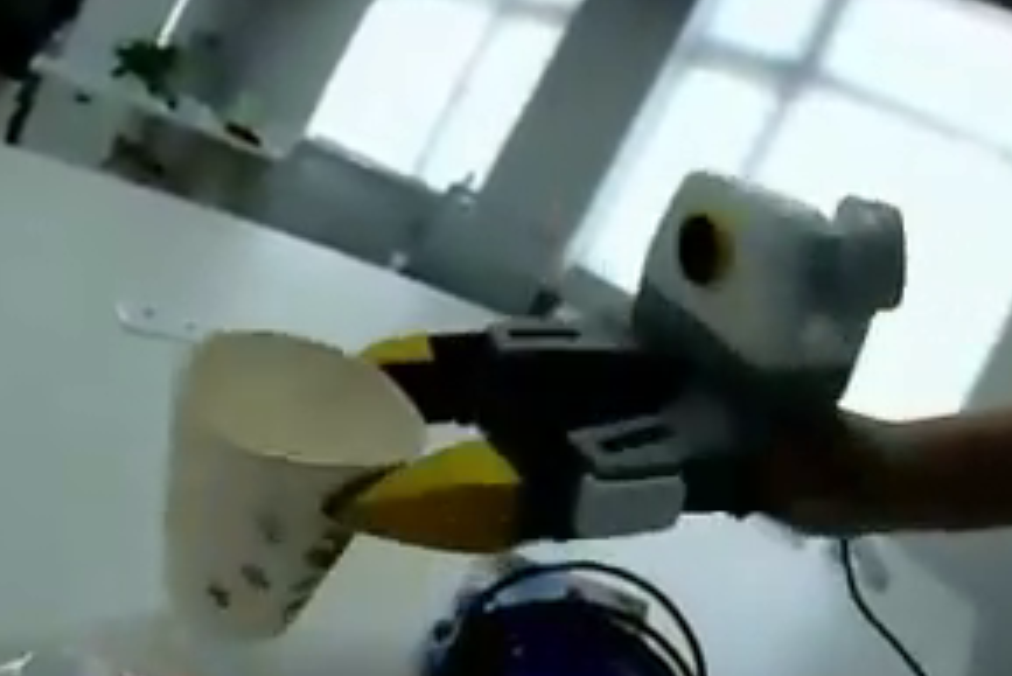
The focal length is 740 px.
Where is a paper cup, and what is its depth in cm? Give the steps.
Pixel: (285, 418)
Edges: (169, 588), (342, 351)
Apparent size = √((342 − 169)² + (588 − 351)²) = 293 px
Actual size ≈ 9.2 cm
Distance = focal length × actual size ÷ apparent size = 740 × 9.2 ÷ 293 = 23.2 cm
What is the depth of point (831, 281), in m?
0.200
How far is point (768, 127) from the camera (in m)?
2.521
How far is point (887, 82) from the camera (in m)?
2.196
